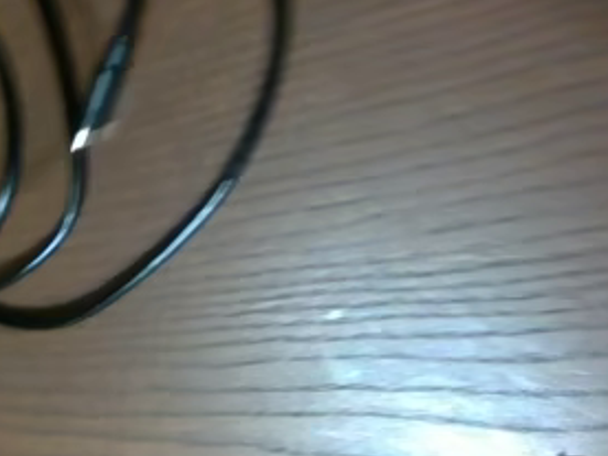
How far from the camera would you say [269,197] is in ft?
0.641

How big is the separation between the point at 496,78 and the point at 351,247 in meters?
0.053

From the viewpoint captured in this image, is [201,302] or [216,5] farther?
[201,302]

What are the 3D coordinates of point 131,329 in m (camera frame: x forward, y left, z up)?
(0.218, 0.054, -0.032)

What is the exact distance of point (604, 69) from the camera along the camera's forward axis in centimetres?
17.0

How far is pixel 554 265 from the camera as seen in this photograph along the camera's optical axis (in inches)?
7.22

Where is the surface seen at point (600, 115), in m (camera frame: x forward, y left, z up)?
(0.173, -0.063, 0.024)

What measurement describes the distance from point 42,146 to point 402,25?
0.107 meters

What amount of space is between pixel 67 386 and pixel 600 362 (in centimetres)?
15.8

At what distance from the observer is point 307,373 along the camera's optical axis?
207 mm

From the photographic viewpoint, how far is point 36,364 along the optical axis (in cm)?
23.1

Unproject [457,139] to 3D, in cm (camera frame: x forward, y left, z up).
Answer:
(18.1, -3.5, 2.0)

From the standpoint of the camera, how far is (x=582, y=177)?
17.7 cm

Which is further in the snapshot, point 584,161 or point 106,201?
point 106,201

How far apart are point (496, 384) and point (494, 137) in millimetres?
63

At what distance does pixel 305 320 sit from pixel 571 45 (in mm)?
91

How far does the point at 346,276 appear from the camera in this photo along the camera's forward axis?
0.644ft

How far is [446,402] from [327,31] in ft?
0.331

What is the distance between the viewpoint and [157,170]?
20.1 cm

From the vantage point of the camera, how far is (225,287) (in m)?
0.206

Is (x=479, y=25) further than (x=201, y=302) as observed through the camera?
No
